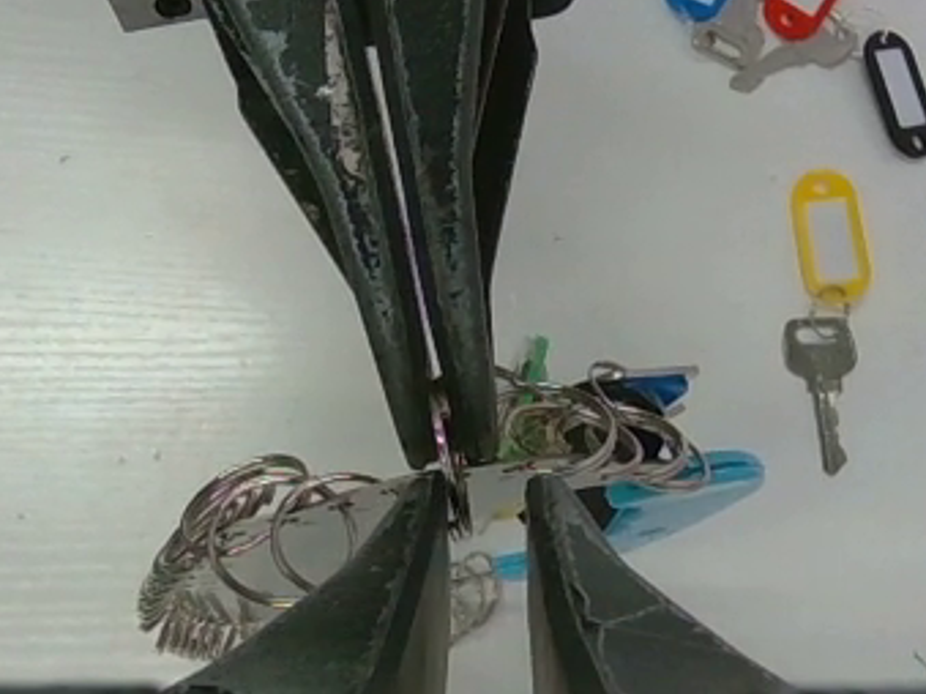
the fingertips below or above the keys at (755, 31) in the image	Below
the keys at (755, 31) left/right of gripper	Right
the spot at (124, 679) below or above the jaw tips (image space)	Below
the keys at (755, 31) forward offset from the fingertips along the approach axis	0.25 meters
